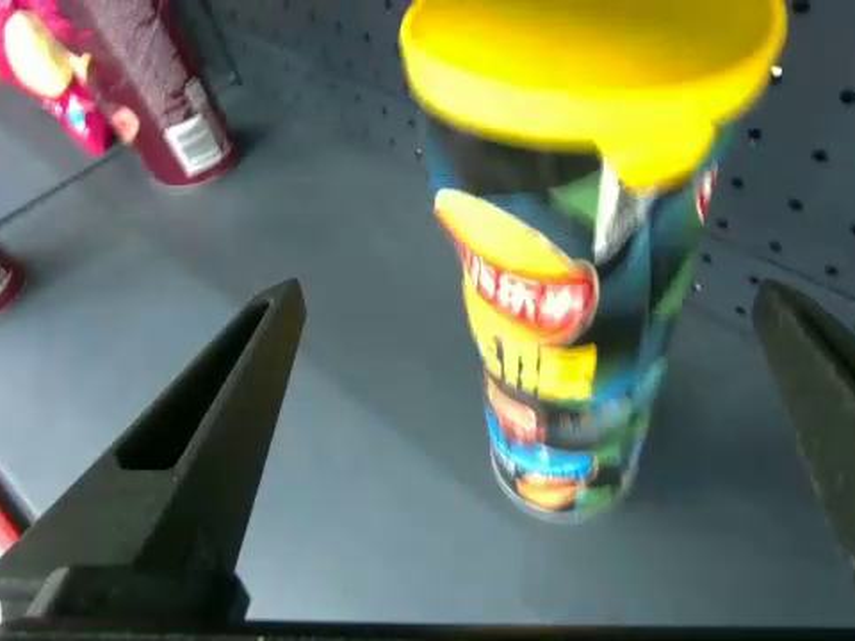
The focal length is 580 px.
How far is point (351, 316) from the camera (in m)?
0.329
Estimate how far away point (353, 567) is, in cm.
24.8
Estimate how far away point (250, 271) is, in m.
0.353
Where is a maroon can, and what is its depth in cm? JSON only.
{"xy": [159, 107], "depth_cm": 35.0}
